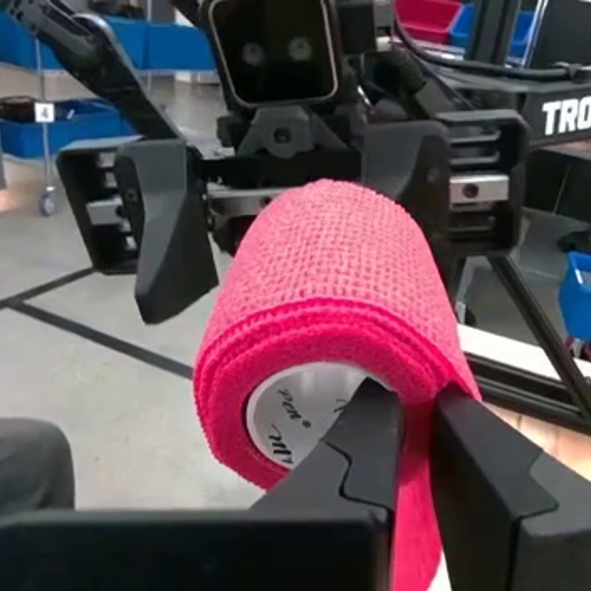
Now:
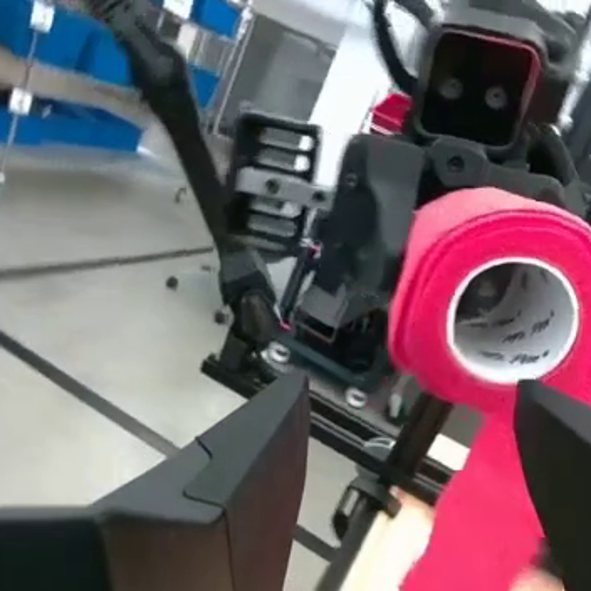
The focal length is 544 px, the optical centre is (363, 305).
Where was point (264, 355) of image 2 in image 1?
hidden
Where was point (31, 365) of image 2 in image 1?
[115, 349]
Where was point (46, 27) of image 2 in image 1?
hidden
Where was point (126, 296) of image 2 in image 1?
hidden
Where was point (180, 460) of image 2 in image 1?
on the gripper
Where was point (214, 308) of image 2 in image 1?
hidden
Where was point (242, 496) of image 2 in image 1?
on the gripper
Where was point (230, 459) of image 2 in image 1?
on the gripper
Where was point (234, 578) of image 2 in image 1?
on the gripper
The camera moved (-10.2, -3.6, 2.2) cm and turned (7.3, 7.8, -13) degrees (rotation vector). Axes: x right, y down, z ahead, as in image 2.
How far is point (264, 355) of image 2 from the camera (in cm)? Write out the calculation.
Same point in image 1: hidden, so can't triangulate
Depth ≈ 69.2 cm
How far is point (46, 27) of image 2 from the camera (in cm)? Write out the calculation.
Same point in image 1: hidden, so can't triangulate
Depth ≈ 274.4 cm
